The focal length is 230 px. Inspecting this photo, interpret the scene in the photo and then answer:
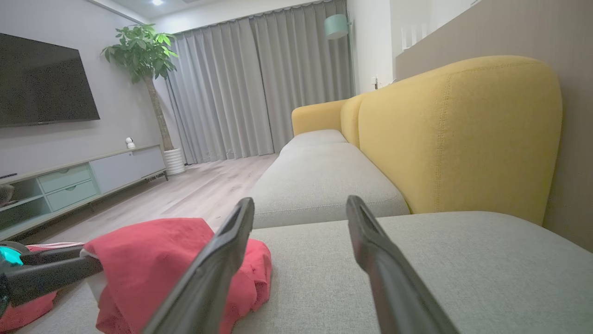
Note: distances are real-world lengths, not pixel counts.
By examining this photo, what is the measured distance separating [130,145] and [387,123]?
327.2 cm

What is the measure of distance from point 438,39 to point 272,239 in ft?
3.97

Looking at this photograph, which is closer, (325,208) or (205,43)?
(325,208)

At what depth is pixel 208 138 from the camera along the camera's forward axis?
4.06 m

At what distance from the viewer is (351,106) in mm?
1813

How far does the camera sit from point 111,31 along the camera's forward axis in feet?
9.12

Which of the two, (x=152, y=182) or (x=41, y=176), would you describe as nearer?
(x=41, y=176)

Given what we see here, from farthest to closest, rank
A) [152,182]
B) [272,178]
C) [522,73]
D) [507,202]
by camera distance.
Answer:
[152,182] → [272,178] → [507,202] → [522,73]

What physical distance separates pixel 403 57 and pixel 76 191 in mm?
2811

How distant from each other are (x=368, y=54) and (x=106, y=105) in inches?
121.69

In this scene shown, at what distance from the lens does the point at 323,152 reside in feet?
4.40

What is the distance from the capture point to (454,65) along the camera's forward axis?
21.82 inches

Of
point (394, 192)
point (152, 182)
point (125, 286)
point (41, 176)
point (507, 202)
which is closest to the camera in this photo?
point (125, 286)

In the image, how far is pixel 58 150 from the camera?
6.932 ft

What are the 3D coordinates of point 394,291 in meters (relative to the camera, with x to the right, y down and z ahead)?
(0.028, 0.030, 0.064)

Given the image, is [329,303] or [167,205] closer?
[329,303]

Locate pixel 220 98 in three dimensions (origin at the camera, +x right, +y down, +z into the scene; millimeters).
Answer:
(-1290, -1474, 3834)

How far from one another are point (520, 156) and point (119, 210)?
107.62 inches

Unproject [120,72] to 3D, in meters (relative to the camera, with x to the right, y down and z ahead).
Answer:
(-2.298, -1.470, 2.884)

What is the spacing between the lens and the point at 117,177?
7.625ft

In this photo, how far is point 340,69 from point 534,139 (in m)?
3.52

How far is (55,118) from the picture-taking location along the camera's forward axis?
6.645 feet

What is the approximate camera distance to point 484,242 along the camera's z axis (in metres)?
0.35
